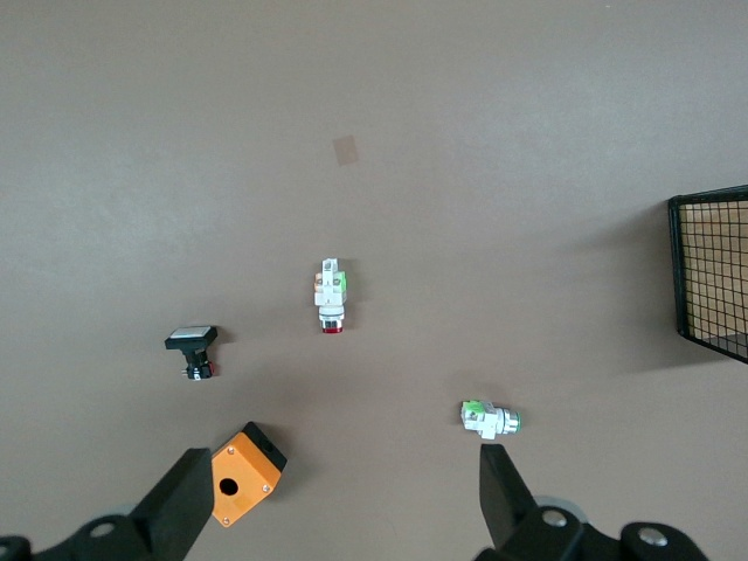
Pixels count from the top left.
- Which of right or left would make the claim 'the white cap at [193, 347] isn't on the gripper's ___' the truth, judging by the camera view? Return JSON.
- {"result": "right"}
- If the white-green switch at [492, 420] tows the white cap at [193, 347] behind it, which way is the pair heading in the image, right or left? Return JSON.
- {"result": "right"}
